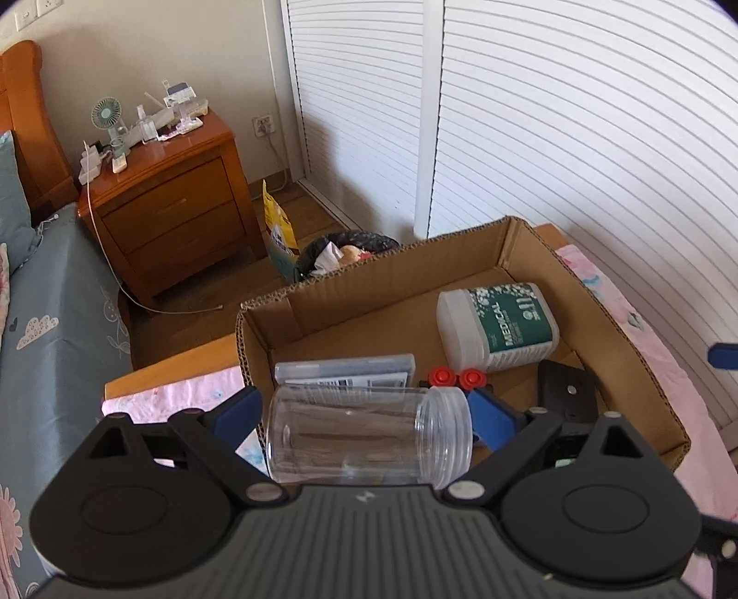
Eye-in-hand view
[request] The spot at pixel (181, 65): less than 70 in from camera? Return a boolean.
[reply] true
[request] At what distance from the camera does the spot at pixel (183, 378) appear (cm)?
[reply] 28.0 cm
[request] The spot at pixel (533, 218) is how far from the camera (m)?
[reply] 0.517 m
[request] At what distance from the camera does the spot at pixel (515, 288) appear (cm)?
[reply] 25.3 cm
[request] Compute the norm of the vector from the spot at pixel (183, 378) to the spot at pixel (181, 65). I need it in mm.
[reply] 1122 mm
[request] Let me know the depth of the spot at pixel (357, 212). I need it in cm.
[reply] 116.6 cm
